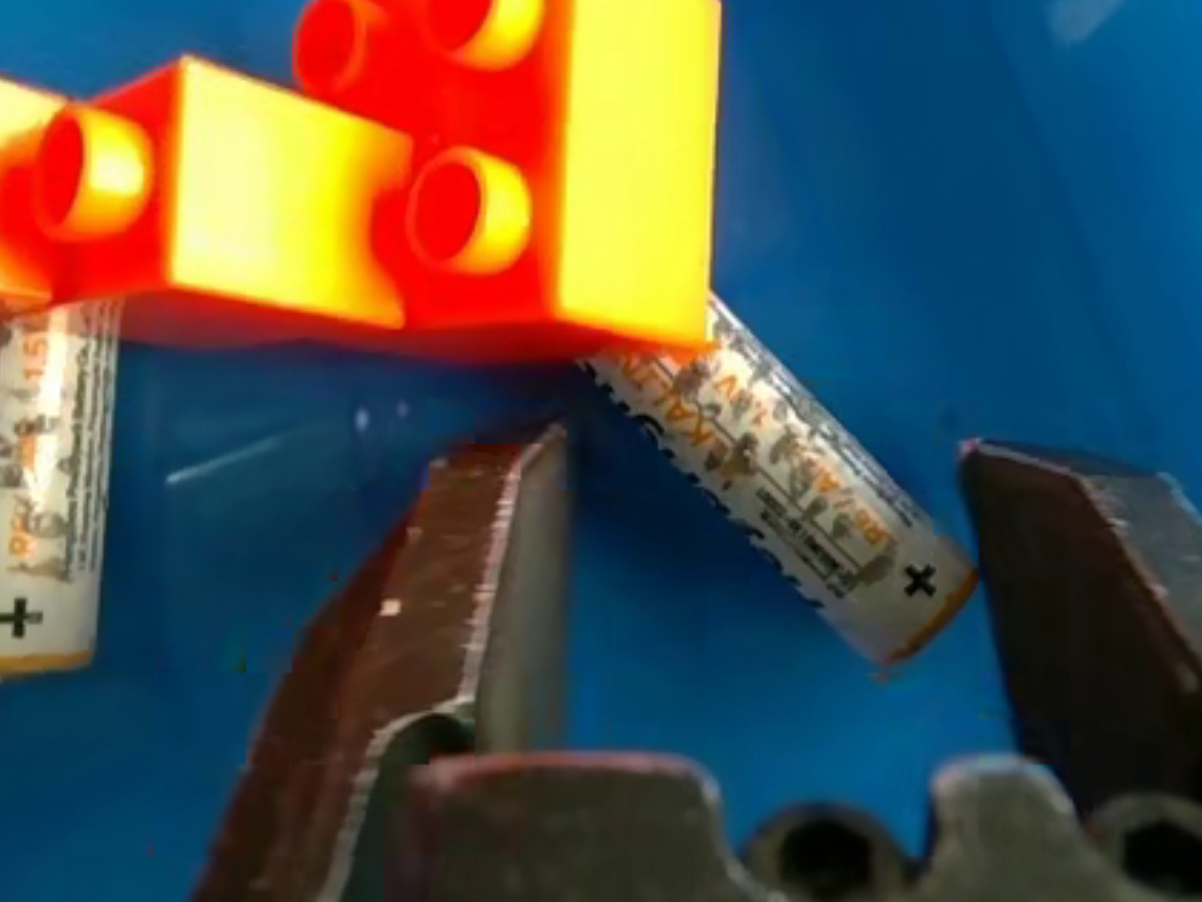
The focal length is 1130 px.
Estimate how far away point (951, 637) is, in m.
0.11
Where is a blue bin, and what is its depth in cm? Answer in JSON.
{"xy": [1171, 107], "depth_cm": 11.1}
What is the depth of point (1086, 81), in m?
0.11
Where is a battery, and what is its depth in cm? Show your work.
Location: (725, 413)
Edge pixels: (736, 523), (839, 424)
Apparent span = √((839 − 736)² + (523 − 424)²) = 143 px
Physical span ≈ 1.3 cm
Distance from the camera = focal length × physical span ÷ apparent span = 1130 × 1.3 ÷ 143 = 10.3 cm
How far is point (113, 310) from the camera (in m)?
0.08
